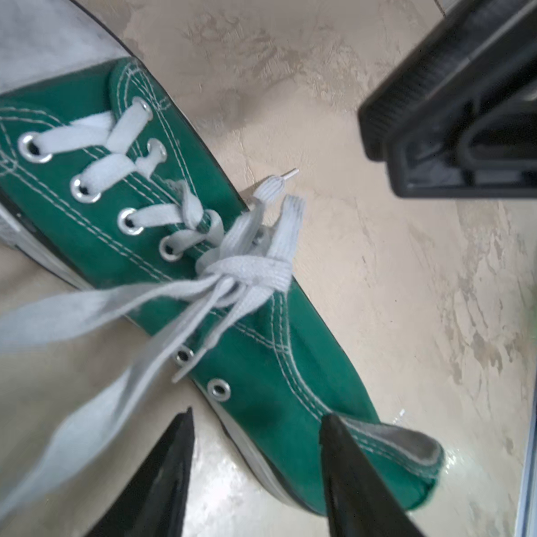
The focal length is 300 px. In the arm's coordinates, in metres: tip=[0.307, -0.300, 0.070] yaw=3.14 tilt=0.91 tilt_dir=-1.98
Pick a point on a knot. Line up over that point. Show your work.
Knot: at (244, 270)
Where the gripper would land: (234, 424)
Gap right in the picture ≈ -0.012 m (measured in the arm's xy plane; from this camera angle, the point appears right of the landing spot)
Gap up in the picture ≈ 0.043 m
Picture right, in the arm's axes = (cos(yaw), sin(yaw)) = (cos(3.14), sin(3.14)) = (-1.000, 0.002)
Picture up, in the arm's axes = (-sin(yaw), cos(yaw)) = (-0.002, -1.000)
Move = gap right × picture right + gap up × picture up = -0.012 × (-1.000, 0.002) + 0.043 × (-0.002, -1.000) = (0.012, -0.043) m
Target = tip + move = (0.307, -0.300) + (0.012, -0.043) = (0.319, -0.343) m
Distance to move = √(0.012² + (-0.043)²) = 0.045 m
Lined up before the move (within 0.02 m)? 0.045 ≥ 0.02, so no
